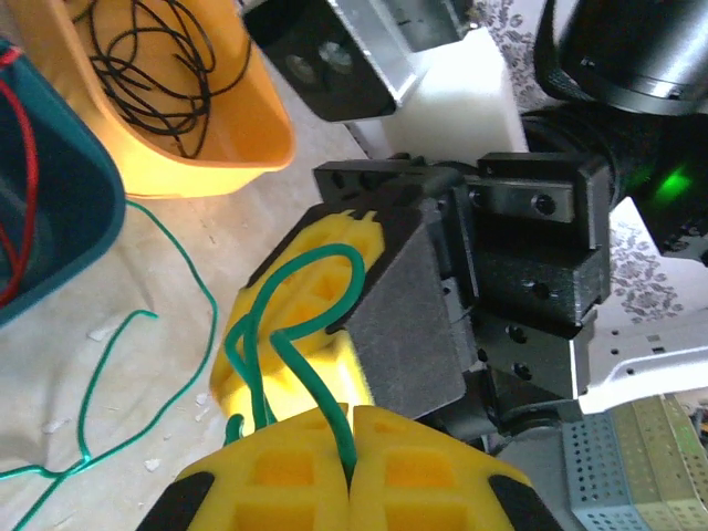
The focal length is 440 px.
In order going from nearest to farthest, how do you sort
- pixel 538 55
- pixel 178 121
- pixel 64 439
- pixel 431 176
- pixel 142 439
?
1. pixel 431 176
2. pixel 538 55
3. pixel 64 439
4. pixel 142 439
5. pixel 178 121

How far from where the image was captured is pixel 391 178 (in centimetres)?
13.8

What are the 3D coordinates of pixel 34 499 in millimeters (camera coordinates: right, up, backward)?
(-140, -104, -194)

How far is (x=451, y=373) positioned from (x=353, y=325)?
4.1 centimetres

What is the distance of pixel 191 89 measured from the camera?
0.379 meters

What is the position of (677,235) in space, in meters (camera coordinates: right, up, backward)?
(0.136, 0.014, -0.177)

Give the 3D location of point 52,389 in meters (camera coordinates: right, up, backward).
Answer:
(-0.147, -0.060, -0.215)

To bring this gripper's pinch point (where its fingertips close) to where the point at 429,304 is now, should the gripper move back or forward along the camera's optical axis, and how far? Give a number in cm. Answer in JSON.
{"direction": "forward", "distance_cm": 2.0}

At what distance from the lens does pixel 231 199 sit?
367 millimetres

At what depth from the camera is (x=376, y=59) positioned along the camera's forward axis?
108 mm

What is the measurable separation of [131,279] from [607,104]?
0.263 m

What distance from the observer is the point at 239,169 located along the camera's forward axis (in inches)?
11.39

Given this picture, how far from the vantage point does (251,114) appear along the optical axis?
36.9 cm

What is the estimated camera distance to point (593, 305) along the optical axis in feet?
0.391

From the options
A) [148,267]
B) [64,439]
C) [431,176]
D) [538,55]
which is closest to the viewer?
[431,176]

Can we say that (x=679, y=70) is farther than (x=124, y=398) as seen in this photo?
No

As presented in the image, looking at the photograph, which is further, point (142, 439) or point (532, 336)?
point (142, 439)

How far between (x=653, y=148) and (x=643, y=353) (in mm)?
228

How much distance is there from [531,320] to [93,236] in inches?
7.86

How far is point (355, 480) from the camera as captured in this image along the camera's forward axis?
0.202ft

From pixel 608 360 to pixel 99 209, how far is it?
0.379 meters

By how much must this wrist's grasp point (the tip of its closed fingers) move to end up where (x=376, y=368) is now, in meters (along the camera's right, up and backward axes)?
(0.006, 0.010, -0.012)

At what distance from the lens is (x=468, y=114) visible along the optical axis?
0.421 feet

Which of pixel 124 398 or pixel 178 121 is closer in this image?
pixel 124 398

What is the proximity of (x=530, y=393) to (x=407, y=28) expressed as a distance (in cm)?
34.4

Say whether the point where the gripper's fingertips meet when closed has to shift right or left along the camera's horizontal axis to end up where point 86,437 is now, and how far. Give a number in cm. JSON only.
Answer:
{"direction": "left", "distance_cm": 13.2}

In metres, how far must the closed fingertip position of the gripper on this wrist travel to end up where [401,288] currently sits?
0.035
